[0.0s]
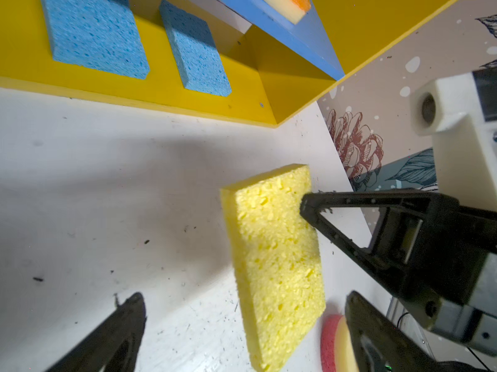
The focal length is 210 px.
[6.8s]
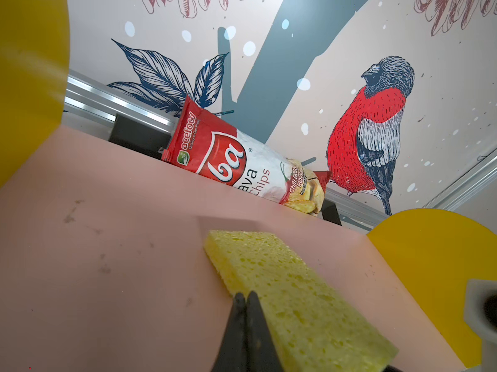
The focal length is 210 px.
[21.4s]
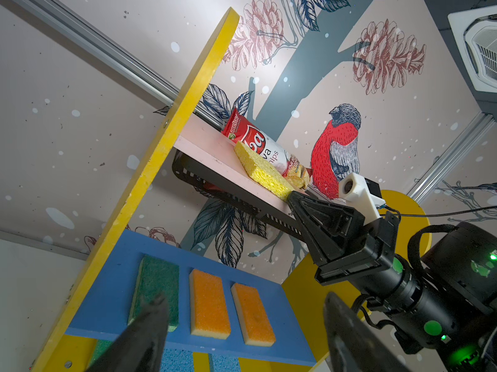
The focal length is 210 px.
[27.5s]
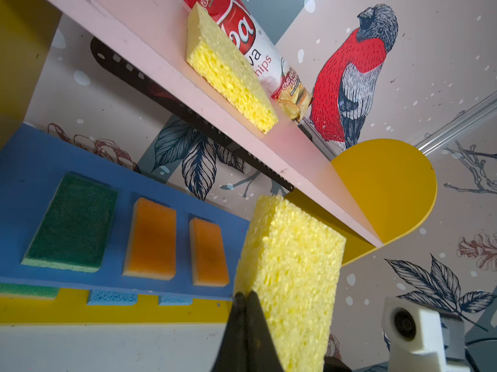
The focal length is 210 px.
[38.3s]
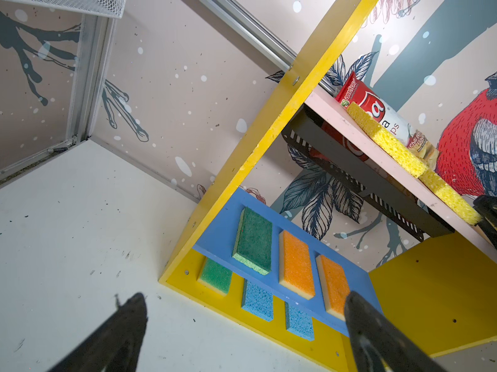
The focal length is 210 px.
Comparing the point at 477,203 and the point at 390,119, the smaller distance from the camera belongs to the point at 477,203.
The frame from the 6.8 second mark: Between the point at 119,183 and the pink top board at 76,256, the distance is 6.3 cm.
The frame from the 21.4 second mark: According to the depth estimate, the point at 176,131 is 19.3 cm from the camera.
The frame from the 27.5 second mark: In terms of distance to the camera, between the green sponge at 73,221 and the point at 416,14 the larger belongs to the point at 416,14.
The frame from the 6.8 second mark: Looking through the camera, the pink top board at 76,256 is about 11.6 cm away.
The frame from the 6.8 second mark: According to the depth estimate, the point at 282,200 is 30.2 cm from the camera.
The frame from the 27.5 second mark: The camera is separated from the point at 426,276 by 58.3 cm.
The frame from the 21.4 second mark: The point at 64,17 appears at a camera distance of 31.5 cm.
